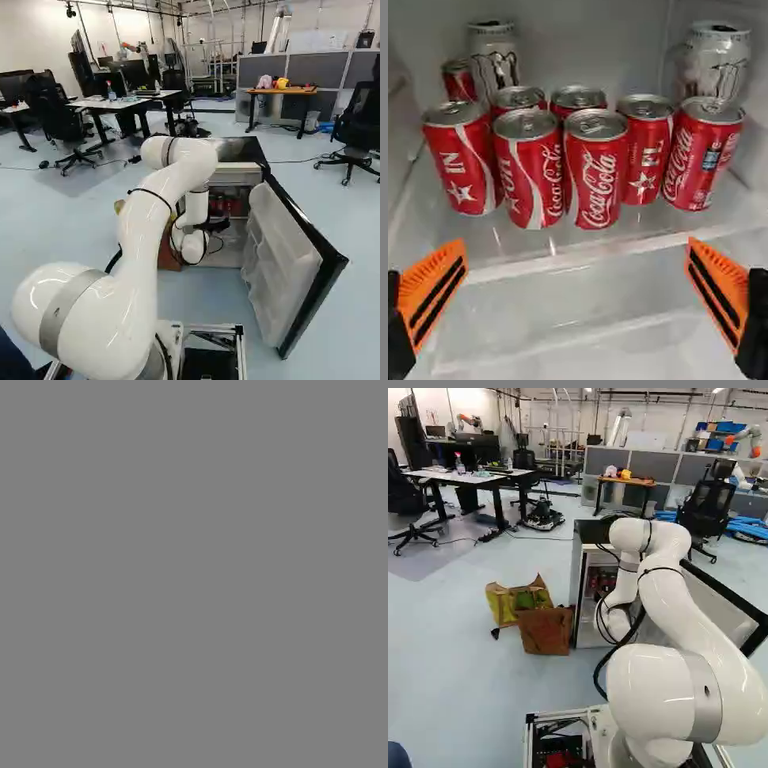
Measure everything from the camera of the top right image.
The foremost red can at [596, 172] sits 23 cm from the camera.
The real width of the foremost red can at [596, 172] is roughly 5 cm.
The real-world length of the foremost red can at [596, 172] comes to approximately 11 cm.
